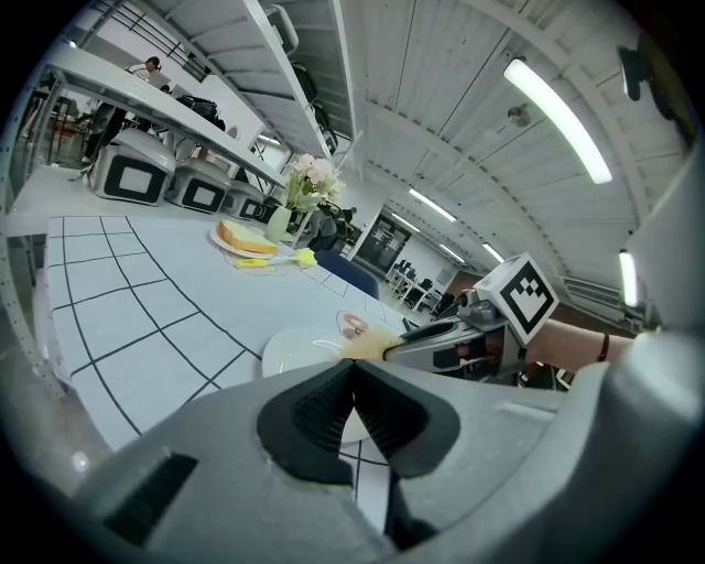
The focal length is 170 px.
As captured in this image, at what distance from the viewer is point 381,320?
0.449 metres

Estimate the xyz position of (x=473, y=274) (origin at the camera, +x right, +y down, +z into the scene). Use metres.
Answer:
(3.608, -0.061, 4.336)

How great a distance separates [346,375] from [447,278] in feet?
17.150

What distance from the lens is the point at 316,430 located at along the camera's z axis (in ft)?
0.208

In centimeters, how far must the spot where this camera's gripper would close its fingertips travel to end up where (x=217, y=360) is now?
12.9

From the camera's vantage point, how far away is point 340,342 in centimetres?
23.7

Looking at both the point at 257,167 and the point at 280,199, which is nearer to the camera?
the point at 257,167

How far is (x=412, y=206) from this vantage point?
411.0 centimetres

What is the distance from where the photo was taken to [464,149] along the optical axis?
5.883 ft

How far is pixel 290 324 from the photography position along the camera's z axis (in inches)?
8.74

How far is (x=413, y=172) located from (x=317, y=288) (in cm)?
390.8

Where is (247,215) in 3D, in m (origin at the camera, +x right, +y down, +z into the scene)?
(-0.796, -0.467, 1.095)

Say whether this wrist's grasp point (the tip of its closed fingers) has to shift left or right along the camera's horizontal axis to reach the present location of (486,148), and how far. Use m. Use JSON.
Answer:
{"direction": "right", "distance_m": 1.760}

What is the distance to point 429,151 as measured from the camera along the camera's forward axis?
228.1cm

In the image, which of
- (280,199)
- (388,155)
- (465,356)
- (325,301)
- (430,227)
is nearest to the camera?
(465,356)

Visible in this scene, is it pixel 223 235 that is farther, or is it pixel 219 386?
pixel 223 235

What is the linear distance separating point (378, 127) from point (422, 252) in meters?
3.300

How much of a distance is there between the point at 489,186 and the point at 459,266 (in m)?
2.850

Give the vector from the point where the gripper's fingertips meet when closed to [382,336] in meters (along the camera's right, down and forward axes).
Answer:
(0.027, 0.017, 0.076)

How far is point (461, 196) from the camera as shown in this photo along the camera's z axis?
2925 millimetres

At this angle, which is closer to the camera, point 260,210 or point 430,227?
point 260,210

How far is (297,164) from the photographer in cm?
35.5

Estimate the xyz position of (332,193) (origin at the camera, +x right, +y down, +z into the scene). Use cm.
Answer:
(-5.5, -22.6, 41.8)

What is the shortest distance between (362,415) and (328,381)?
0.047 meters

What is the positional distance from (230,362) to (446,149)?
307.6 centimetres

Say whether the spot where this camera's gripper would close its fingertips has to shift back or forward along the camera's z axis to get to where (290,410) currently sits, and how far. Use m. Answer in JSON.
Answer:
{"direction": "back", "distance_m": 0.060}

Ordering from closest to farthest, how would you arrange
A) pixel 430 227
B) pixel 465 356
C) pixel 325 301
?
pixel 465 356
pixel 325 301
pixel 430 227
